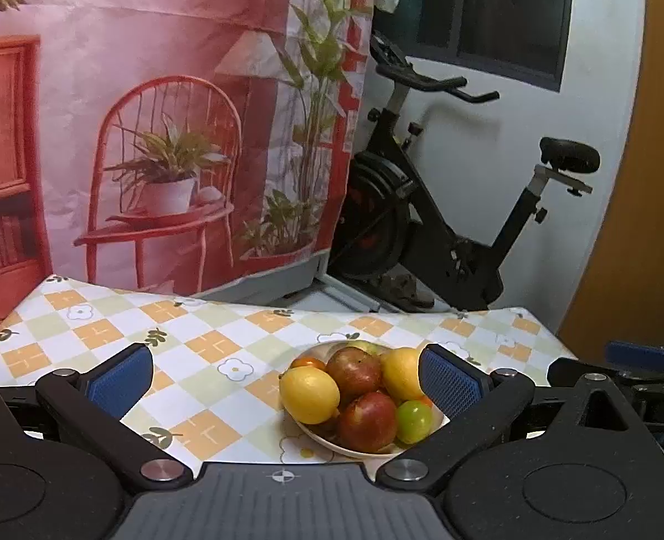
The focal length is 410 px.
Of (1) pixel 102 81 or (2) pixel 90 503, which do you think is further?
(1) pixel 102 81

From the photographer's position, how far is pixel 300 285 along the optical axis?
1.57m

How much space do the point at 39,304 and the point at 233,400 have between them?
34.1 centimetres

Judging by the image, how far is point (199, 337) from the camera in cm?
53.2

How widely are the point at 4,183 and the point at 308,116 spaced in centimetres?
87.7

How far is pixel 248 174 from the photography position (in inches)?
43.77

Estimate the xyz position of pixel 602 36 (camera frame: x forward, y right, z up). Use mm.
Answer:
(1091, 1020, 822)

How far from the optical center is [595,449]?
6.2 cm

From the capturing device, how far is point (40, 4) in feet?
1.60

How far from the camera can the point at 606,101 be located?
116.1 centimetres

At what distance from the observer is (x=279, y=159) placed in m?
1.19

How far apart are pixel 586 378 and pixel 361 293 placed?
57.71 inches

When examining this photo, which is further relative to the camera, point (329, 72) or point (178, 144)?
point (329, 72)

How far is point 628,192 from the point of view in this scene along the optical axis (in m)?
0.76

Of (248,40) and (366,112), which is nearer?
(248,40)

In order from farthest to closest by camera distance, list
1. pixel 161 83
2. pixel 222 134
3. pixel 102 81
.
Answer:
pixel 222 134 > pixel 161 83 > pixel 102 81

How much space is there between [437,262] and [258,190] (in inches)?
27.31

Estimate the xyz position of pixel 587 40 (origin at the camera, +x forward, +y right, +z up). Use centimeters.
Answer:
(113.4, 97.0, 81.6)

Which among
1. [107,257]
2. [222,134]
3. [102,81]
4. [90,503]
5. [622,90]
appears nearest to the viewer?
[90,503]

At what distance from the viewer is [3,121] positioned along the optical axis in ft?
1.75

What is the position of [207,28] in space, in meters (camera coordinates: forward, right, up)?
(0.803, -0.274, 0.555)

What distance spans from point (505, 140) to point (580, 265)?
55.6 centimetres

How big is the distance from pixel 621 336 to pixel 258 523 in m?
1.08
